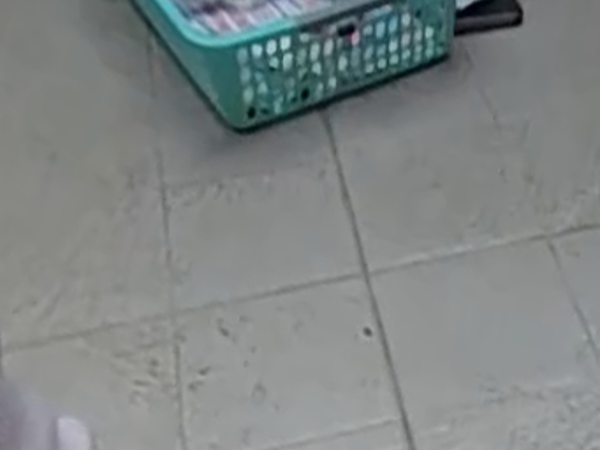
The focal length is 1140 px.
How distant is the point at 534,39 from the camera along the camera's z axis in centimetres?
102.2

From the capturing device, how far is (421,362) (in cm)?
74.9

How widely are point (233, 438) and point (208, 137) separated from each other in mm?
308

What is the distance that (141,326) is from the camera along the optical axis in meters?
0.81

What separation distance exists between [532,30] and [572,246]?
29.2 centimetres

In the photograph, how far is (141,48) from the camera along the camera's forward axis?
1073 millimetres

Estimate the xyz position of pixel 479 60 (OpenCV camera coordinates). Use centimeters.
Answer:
(16.1, -14.8, 101.7)

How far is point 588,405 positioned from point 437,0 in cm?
40.1

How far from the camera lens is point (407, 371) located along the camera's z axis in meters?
0.75

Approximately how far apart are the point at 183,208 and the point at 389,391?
0.25 m

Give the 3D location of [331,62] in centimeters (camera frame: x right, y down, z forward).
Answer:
(2.7, -13.3, 94.4)

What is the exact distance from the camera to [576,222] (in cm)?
83.5

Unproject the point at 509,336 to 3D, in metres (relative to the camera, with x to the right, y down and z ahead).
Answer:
(0.140, 0.075, 0.757)

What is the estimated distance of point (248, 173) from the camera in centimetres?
92.1

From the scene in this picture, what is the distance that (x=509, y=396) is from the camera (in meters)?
0.72

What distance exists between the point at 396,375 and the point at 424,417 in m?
0.04

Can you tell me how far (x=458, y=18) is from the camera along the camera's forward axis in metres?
1.02
